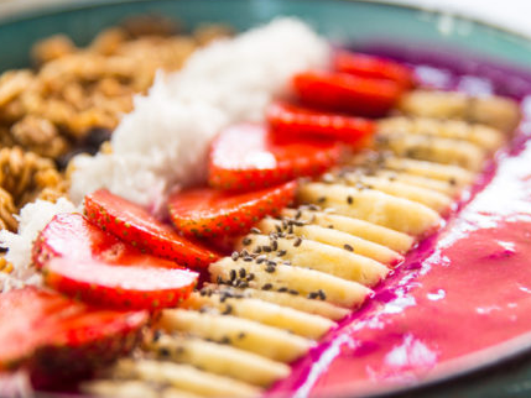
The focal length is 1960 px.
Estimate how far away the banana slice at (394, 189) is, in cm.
36.2
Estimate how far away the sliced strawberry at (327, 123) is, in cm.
38.2
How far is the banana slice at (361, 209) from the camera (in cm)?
35.4
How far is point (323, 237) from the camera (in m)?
0.34
